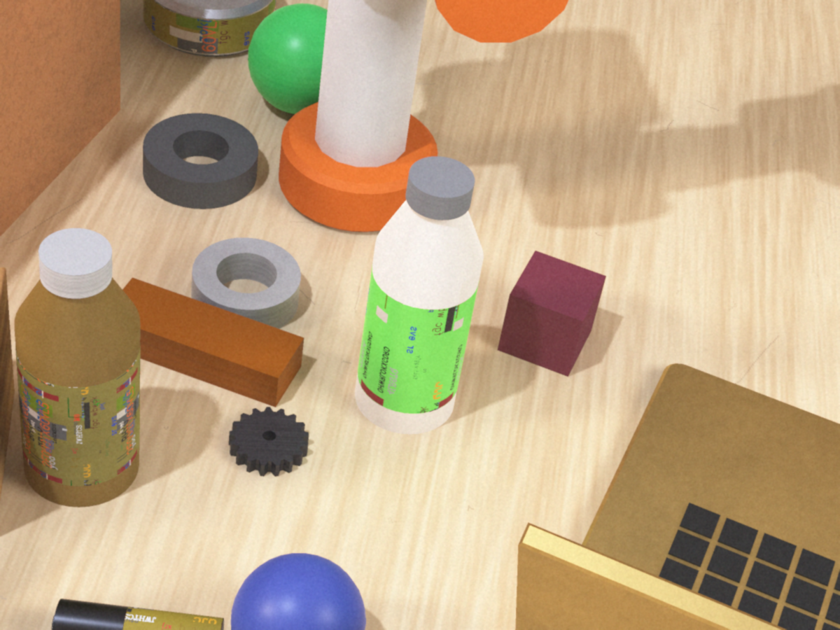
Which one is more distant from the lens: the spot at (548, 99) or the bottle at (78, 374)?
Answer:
spot at (548, 99)
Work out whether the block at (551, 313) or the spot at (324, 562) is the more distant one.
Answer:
block at (551, 313)
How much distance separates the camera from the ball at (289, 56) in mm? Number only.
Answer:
927
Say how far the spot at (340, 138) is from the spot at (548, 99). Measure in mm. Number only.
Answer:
197
